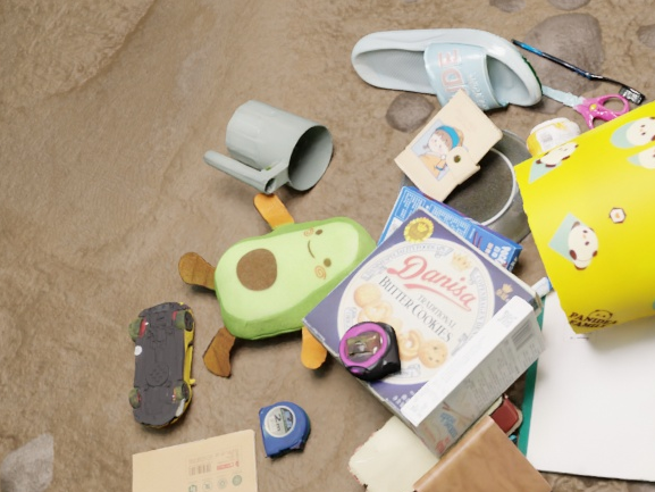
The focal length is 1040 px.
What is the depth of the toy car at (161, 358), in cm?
119.2
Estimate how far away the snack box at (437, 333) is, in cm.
107.1
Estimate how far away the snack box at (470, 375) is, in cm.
99.7
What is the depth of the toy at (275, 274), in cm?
117.5
